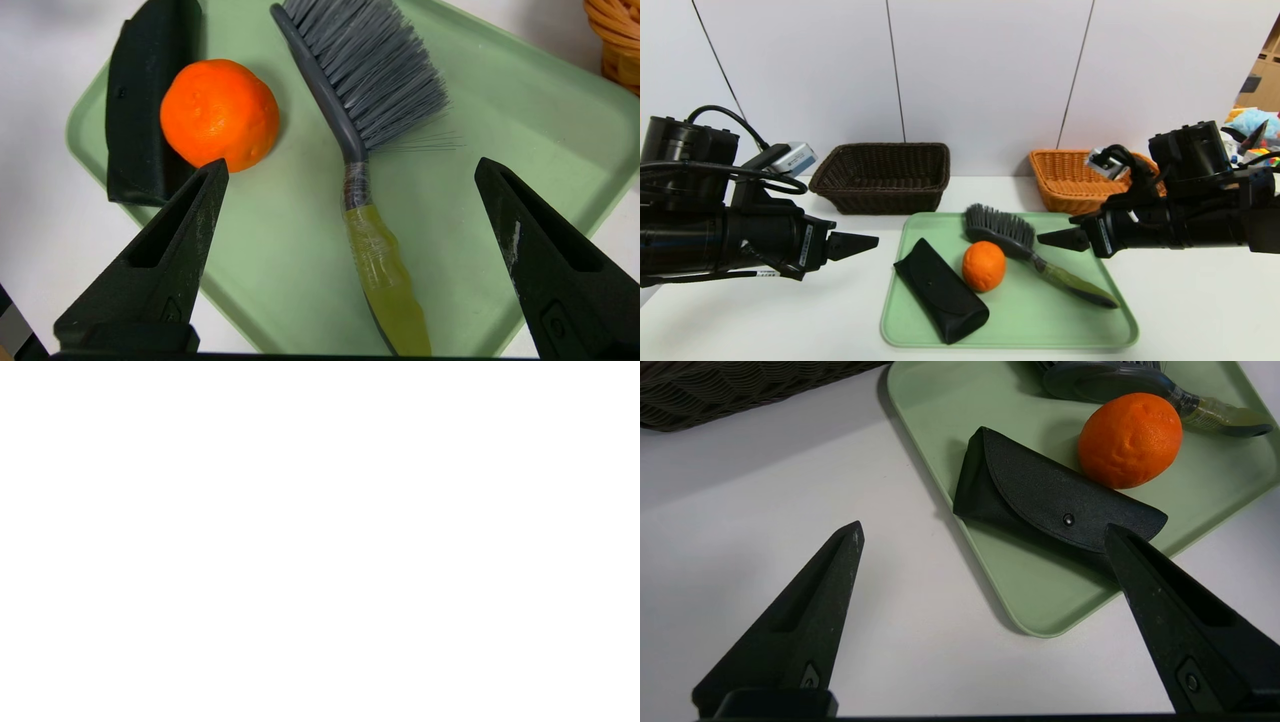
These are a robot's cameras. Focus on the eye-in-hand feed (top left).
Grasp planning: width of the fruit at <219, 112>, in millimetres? The fruit at <219, 112>: about 73 millimetres.
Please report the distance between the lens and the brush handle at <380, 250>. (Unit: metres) Around 0.191 metres.
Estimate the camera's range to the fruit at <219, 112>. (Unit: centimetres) It's about 18.7 centimetres away.
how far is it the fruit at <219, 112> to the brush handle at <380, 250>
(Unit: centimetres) Approximately 12.3 centimetres.
